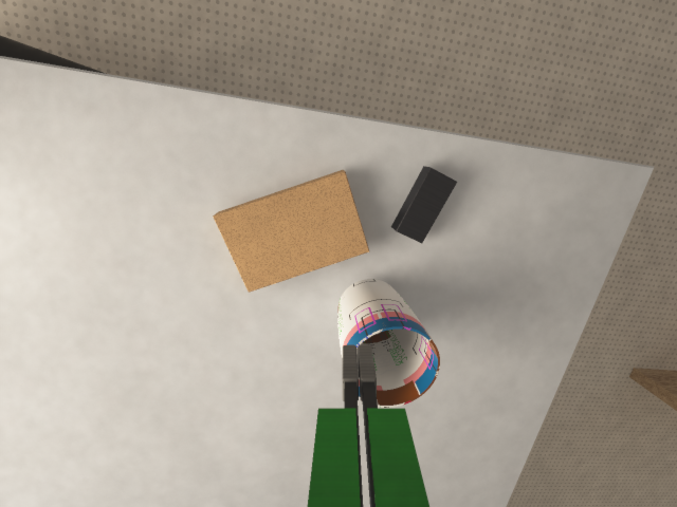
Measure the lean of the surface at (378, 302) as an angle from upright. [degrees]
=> 2
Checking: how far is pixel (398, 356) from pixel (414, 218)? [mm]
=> 142
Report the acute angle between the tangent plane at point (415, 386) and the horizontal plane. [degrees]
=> 90
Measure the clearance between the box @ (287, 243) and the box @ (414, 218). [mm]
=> 31
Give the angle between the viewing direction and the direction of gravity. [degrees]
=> 20
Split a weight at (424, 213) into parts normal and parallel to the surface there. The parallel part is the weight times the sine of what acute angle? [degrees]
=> 0
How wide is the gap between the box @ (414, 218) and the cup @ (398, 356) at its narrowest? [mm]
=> 56
